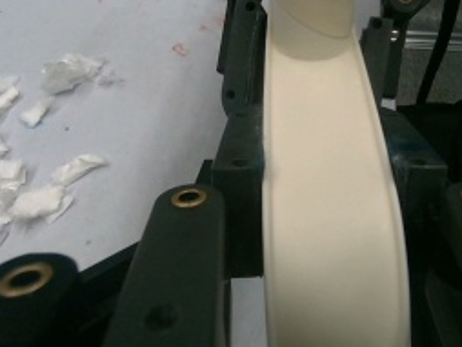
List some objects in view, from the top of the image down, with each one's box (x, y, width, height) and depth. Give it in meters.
crumpled white paper: [40, 55, 64, 39], 0.274 m
crumpled white paper: [20, 96, 35, 33], 0.251 m
crumpled white paper: [51, 154, 56, 33], 0.225 m
crumpled white paper: [7, 185, 58, 35], 0.214 m

